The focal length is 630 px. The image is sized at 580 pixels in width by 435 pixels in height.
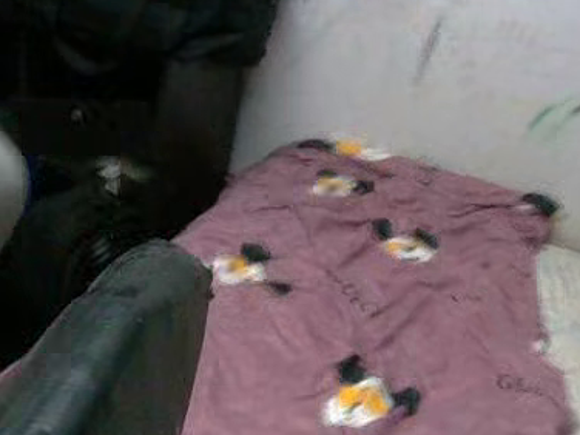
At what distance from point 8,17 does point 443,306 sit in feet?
2.755

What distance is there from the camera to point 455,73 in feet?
4.227

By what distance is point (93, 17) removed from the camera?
1.045 m

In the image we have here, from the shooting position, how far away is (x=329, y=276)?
924mm

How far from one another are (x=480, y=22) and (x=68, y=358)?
4.313ft

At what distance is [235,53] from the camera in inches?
43.20

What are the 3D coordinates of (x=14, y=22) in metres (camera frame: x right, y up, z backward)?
(-0.447, 0.319, -1.114)

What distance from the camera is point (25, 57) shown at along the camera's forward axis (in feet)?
3.732

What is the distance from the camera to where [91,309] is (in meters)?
0.075

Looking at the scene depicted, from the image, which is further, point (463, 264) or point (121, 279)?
point (463, 264)

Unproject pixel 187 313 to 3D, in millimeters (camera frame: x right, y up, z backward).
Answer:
(-14, -14, -90)

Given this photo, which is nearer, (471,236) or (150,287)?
(150,287)

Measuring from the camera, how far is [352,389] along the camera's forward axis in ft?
2.280

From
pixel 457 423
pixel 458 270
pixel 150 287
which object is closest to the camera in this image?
pixel 150 287

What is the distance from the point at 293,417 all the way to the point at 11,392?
0.611m

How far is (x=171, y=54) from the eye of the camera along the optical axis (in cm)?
104.6

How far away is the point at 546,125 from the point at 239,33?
0.652m

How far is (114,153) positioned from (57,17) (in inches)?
9.14

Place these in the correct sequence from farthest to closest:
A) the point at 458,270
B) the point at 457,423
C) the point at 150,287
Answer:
the point at 458,270, the point at 457,423, the point at 150,287

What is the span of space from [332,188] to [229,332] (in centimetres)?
50.2

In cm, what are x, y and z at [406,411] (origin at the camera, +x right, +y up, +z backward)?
(12.8, -21.4, -67.5)

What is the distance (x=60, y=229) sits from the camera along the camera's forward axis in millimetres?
1045

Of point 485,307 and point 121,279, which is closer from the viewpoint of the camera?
point 121,279
